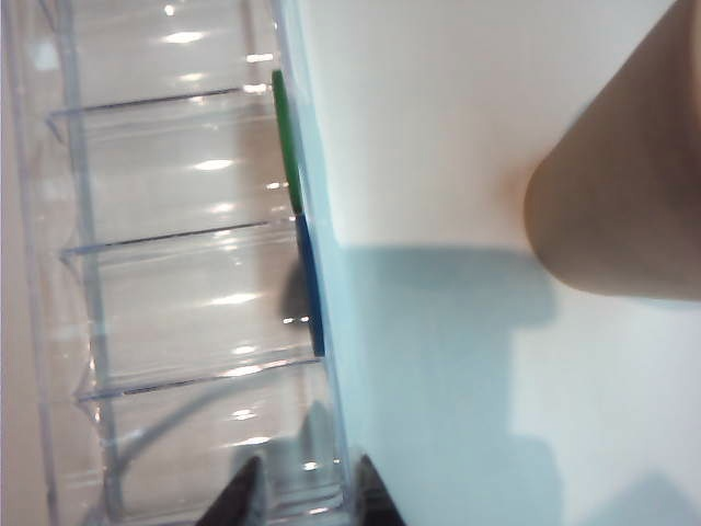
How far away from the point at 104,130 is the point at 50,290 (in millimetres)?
51

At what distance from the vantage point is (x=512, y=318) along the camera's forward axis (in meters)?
0.156

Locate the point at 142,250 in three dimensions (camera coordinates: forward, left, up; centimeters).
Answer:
(15.2, 6.5, 0.3)

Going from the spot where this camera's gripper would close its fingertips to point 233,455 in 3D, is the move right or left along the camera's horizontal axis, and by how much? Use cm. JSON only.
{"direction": "left", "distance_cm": 2.7}

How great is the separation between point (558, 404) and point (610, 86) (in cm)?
9.4

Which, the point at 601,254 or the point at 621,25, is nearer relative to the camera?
the point at 601,254

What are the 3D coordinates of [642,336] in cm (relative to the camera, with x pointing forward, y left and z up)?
(15.8, -9.0, -2.4)

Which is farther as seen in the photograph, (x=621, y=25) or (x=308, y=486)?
(x=621, y=25)

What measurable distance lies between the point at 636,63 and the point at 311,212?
0.309 feet

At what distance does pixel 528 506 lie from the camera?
15.1 centimetres

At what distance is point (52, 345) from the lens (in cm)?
14.9

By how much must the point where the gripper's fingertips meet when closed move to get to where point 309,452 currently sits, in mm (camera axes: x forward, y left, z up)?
(53, 5, -20)

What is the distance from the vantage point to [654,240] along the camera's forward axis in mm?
95

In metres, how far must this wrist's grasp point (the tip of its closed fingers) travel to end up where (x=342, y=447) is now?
0.057

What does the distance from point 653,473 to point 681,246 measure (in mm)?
100

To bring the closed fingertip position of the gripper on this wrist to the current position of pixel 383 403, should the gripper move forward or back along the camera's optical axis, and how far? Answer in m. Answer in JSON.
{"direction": "forward", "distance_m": 0.056}

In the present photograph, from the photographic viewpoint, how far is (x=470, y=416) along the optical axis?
0.501ft

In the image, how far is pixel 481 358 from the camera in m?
0.155

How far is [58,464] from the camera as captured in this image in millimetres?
145

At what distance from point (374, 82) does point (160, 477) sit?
5.40 inches

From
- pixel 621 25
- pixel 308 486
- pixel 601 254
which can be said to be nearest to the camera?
pixel 601 254

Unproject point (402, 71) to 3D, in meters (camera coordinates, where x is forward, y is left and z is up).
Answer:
(0.163, -0.015, 0.062)

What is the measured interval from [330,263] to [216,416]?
0.057 m

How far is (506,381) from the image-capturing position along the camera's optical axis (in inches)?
6.07

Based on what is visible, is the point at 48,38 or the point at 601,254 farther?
the point at 48,38

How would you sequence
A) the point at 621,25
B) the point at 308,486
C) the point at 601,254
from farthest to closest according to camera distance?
the point at 621,25 > the point at 308,486 > the point at 601,254

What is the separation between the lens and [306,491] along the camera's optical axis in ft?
0.484
